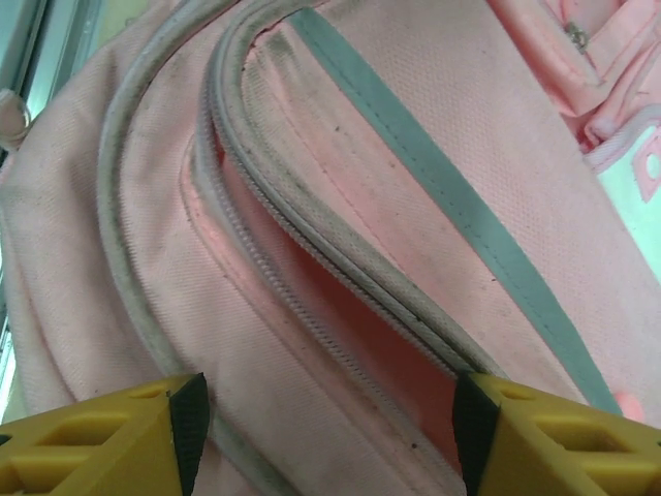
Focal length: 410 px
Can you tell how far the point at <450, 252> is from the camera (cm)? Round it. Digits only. 11
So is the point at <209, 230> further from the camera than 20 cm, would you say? Nope
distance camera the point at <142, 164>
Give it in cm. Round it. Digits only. 11
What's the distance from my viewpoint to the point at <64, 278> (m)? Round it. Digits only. 0.10
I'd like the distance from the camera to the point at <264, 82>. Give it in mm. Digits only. 103
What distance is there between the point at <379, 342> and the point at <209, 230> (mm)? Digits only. 51
